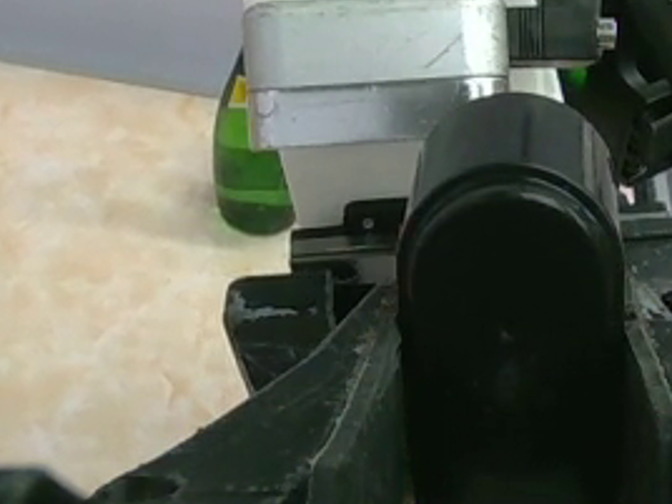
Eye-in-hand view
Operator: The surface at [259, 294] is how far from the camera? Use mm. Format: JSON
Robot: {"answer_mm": 200}
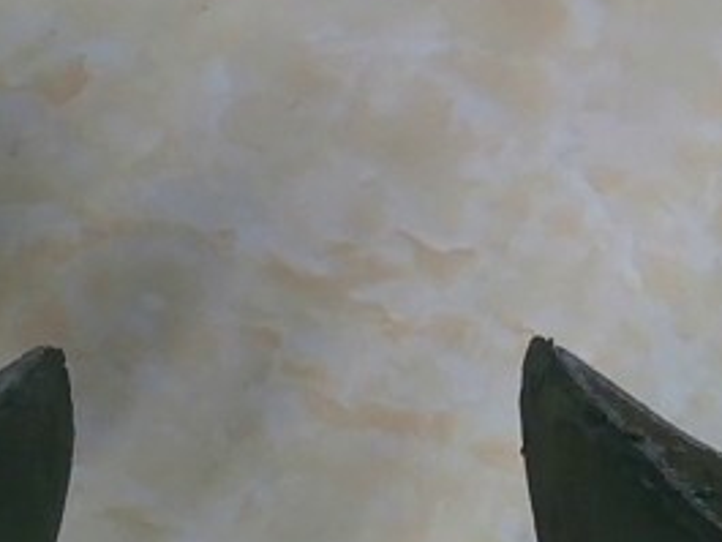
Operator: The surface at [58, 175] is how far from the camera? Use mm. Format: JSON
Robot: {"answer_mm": 351}
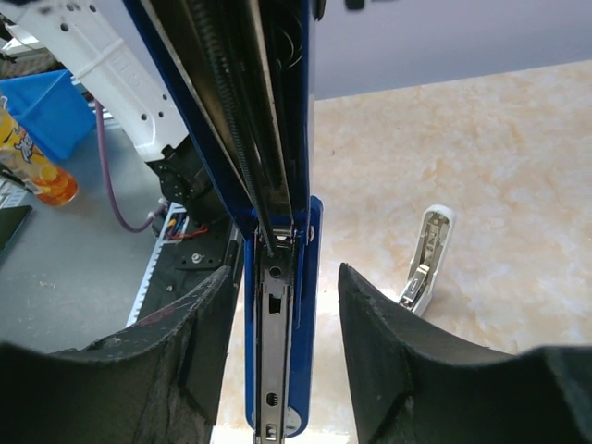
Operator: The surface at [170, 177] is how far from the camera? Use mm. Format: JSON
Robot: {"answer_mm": 436}
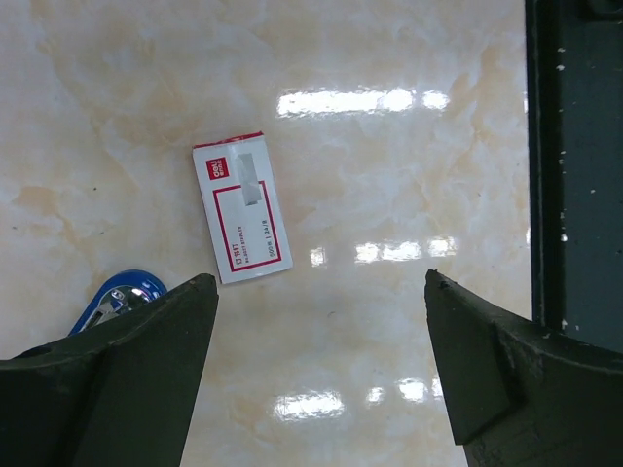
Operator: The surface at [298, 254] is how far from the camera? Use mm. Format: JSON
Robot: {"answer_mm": 214}
